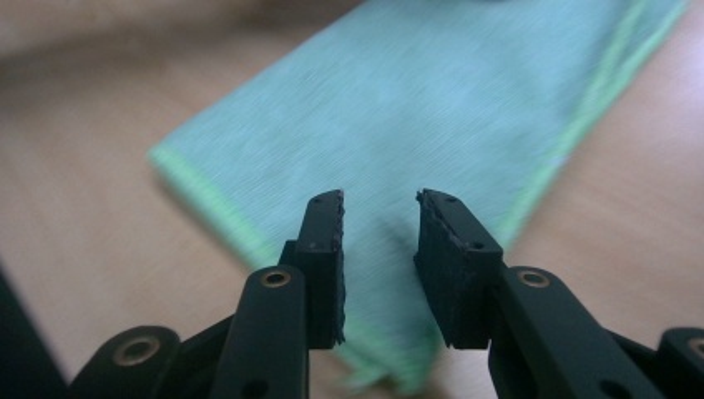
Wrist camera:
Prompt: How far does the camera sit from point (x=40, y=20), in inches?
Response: 8.9 inches

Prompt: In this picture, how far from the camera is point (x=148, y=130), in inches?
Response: 6.4 inches

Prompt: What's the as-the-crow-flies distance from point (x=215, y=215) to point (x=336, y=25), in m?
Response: 0.125 meters

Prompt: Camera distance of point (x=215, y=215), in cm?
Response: 11.9 centimeters

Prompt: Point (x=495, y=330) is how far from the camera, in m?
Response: 0.068 meters

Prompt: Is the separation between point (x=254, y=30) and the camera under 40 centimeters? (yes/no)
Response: Yes

